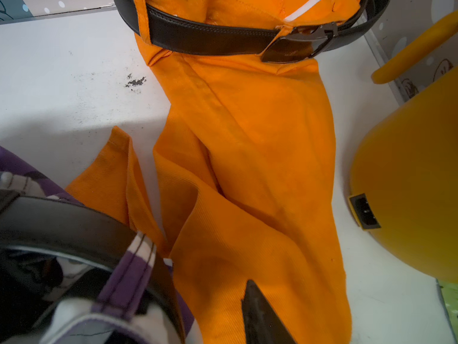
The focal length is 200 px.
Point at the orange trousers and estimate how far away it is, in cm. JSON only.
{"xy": [244, 151], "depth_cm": 18.3}
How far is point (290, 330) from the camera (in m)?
0.142
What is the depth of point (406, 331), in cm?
18.1
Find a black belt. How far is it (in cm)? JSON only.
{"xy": [179, 35], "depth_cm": 19.9}
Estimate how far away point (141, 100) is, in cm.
26.6
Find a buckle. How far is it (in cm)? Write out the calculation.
Position in the image: (297, 46)
Endpoints: (261, 54), (337, 33)
Size in the image = sqrt((337 - 261)^2 + (54 - 33)^2) = 79 px
True size ≈ 8.7 cm
Depth = focal length * true size / size in the image = 200 * 8.7 / 79 = 22.0 cm
